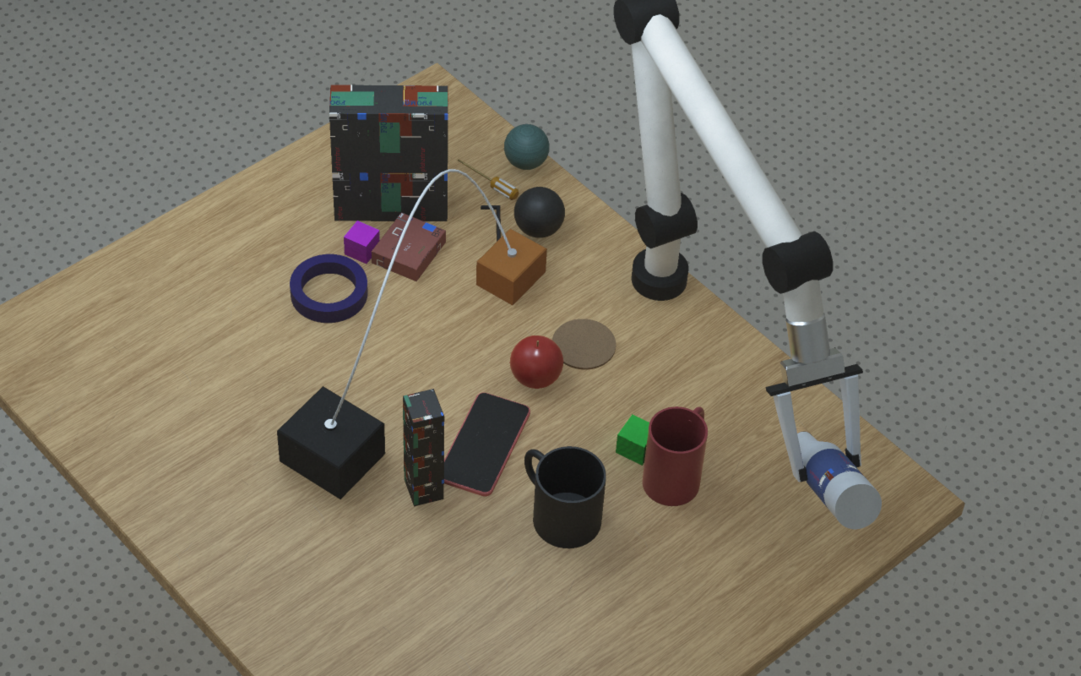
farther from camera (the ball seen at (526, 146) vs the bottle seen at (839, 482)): ball
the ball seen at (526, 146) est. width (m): 0.06
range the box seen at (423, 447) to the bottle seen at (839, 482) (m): 0.51
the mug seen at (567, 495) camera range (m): 2.84
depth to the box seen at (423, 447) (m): 2.74
